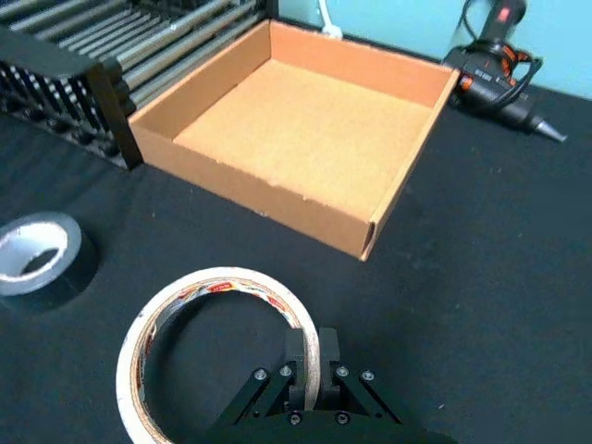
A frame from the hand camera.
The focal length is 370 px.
camera to the spot at column 121, row 314 distance pls
Give it in millimetres. Tell me briefly.

216 millimeters or so.

Need depth of the spot at column 480, row 406 from the camera. Give it in millimetres. Tell me briefly.

About 184 millimeters.

From where the camera stands, is the spot at column 312, row 359 or the spot at column 460, row 204 closer? Tell me briefly.

the spot at column 312, row 359

How far is the spot at column 41, row 206 from where the picture was taken (millimetres)? Tell me briefly.

The camera is 269 millimeters from the spot at column 41, row 206.

